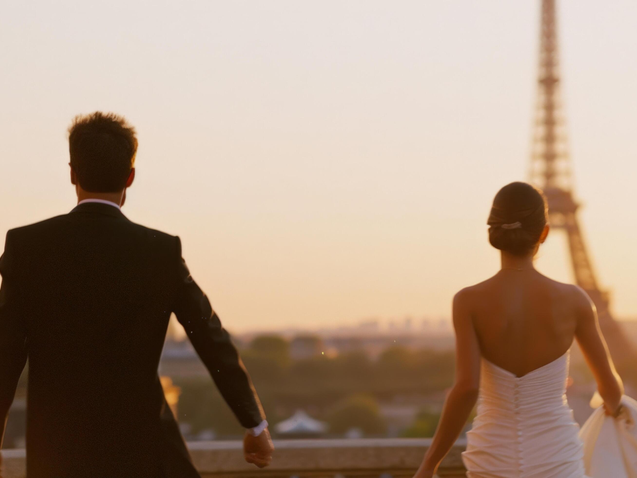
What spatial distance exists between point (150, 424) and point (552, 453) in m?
1.42

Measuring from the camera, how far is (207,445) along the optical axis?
5.32 meters

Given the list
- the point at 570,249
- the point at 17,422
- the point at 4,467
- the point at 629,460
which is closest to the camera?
the point at 629,460

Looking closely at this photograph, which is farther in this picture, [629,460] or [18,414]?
[18,414]

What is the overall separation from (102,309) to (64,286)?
14 centimetres

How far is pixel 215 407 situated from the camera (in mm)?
77705

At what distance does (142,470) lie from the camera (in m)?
2.79

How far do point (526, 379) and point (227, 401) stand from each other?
104cm

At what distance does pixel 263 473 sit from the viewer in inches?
207

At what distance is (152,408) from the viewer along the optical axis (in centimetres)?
280

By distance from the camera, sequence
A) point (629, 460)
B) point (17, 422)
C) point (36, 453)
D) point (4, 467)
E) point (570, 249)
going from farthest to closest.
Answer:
point (17, 422)
point (570, 249)
point (4, 467)
point (629, 460)
point (36, 453)

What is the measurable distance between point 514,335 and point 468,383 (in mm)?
230

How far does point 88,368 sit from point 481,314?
1.32m

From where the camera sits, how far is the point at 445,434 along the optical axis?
319cm

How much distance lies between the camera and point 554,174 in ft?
160

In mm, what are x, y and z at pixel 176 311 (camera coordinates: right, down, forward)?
(-443, 228, 2857)

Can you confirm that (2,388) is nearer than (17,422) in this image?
Yes

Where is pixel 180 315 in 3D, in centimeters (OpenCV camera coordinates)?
(-43, 24, 286)

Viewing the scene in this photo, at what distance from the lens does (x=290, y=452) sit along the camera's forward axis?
17.2 ft

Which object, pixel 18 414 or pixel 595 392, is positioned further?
pixel 18 414

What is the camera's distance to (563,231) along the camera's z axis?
47248 millimetres

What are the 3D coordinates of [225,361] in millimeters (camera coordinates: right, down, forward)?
(-292, 387, 2874)

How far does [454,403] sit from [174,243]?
1.12m
